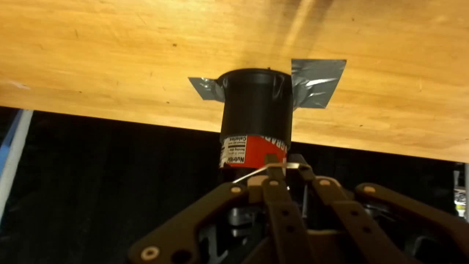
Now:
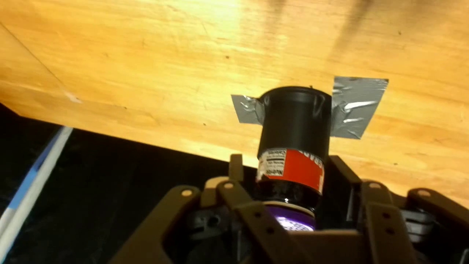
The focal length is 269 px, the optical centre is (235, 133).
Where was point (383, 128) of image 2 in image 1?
[346, 99]
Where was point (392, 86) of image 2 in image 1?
[351, 65]
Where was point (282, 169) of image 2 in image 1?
[243, 156]
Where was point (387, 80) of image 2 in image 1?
[345, 61]
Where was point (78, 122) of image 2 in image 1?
[35, 105]
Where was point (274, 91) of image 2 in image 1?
[232, 73]
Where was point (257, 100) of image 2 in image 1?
[215, 82]
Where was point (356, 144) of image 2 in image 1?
[322, 112]
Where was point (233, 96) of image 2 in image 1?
[190, 78]
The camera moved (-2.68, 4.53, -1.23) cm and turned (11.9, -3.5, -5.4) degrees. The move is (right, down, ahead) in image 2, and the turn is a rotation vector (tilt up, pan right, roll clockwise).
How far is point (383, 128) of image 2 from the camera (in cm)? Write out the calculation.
Match in image 1: (346, 99)
Lens distortion: small
Corrected for the turn = (346, 99) rotated by (-11.9, 3.5, 5.4) degrees = (366, 167)
Disparity in y = 167 - 128 = 39 px
Pixels from centre = 167 - 133 = 34 px
Depth = (focal length · move down - pixels from centre · move ahead) / disparity = (269 · 4.53 - 34 · (-1.23)) / 39 = (1218.57 - (-41.82)) / 39 = 1260.39 / 39 = 32.3 cm
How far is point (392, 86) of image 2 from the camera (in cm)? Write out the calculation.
Match in image 1: (351, 65)
Lens distortion: small
Corrected for the turn = (351, 65) rotated by (-11.9, 3.5, 5.4) degrees = (371, 133)
Disparity in y = 133 - 86 = 47 px
Pixels from centre = 133 - 133 = 0 px
Depth = (focal length · move down - pixels from centre · move ahead) / disparity = (269 · 4.53 - 0 · (-1.23)) / 47 = (1218.57 - 0) / 47 = 1218.57 / 47 = 25.9 cm
